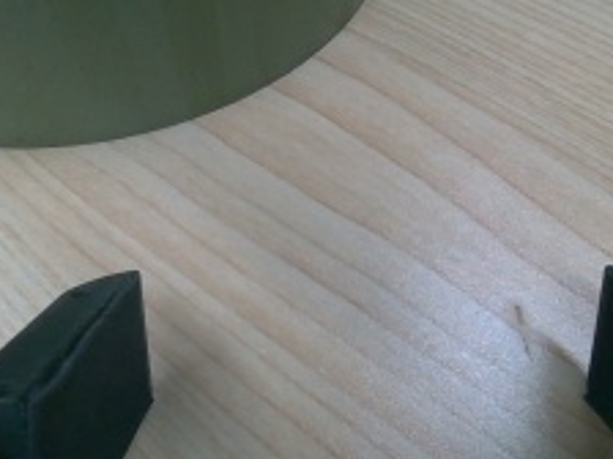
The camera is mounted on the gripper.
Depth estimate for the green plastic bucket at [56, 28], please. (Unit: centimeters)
Around 10 cm.

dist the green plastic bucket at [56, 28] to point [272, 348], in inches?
Around 3 in.

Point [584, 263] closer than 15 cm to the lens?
Yes.

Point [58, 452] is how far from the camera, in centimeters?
Around 6 cm.

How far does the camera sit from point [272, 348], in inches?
Around 4 in.

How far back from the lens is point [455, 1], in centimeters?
Around 15 cm.

